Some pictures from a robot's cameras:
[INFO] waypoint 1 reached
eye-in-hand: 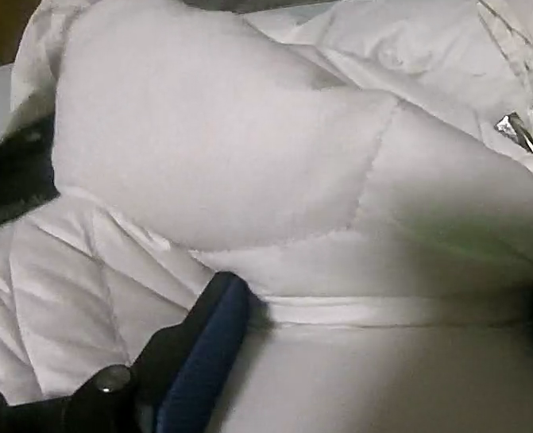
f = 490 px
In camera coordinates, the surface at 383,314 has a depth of 4.2 inches.
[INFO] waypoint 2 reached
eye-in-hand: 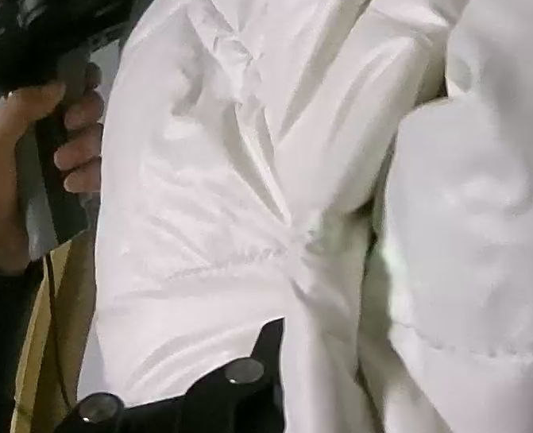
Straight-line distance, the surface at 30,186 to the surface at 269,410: 9.0 inches.
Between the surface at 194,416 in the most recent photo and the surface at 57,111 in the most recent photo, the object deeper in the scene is the surface at 57,111 in the most recent photo.
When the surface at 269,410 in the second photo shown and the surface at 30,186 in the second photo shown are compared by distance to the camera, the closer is the surface at 269,410 in the second photo shown.
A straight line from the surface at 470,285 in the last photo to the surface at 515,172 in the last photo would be 0.7 inches long.
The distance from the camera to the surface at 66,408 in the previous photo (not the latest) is 3.1 inches.
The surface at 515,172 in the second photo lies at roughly 2.3 inches from the camera.
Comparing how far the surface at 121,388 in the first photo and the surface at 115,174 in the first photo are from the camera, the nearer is the surface at 121,388 in the first photo.
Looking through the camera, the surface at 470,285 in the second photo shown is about 2.5 inches away.
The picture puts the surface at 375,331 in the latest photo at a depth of 3.1 inches.
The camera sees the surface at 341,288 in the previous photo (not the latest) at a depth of 4.2 inches.
